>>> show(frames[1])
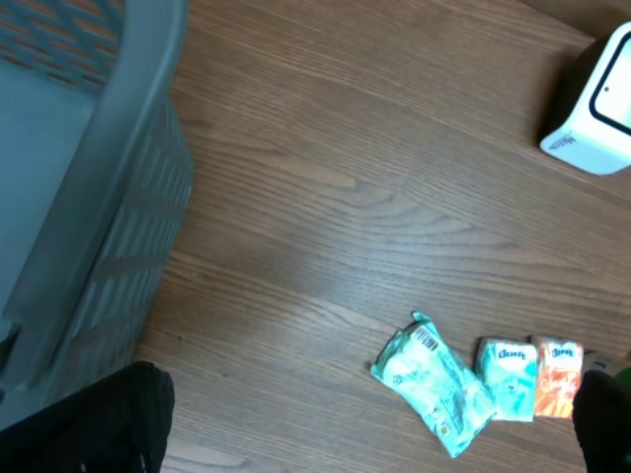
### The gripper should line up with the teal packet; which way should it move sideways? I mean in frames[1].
right

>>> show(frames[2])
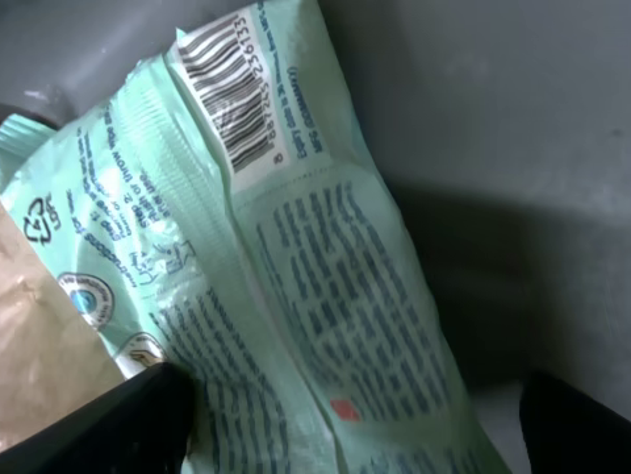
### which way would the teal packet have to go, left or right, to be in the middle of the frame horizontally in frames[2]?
right

